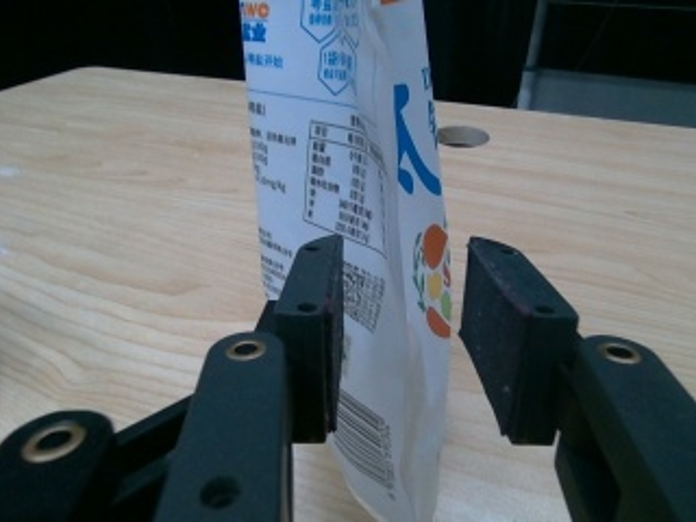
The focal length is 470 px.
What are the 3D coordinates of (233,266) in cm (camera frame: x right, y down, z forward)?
(-6.3, 0.3, 26.4)

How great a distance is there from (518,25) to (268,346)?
1663 millimetres

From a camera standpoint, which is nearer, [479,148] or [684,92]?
[479,148]

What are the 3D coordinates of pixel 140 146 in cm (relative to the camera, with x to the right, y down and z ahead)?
(-17.9, -9.9, 41.5)

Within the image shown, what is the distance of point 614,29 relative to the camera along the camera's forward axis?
132.6 centimetres

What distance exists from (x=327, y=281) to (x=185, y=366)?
0.473ft

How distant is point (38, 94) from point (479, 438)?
623mm

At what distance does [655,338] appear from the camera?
20.2cm

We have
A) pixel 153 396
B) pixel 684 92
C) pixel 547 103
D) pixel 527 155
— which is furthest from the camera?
pixel 547 103

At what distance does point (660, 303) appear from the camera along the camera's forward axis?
0.22m

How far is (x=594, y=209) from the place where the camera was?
0.29 m

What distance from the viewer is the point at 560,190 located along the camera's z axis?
313 mm

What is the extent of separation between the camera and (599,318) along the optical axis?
21.4 centimetres

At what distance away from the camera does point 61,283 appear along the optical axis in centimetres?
25.9

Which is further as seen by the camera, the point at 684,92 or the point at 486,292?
the point at 684,92

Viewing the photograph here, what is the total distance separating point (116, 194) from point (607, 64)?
149.6 cm

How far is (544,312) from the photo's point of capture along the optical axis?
75 millimetres
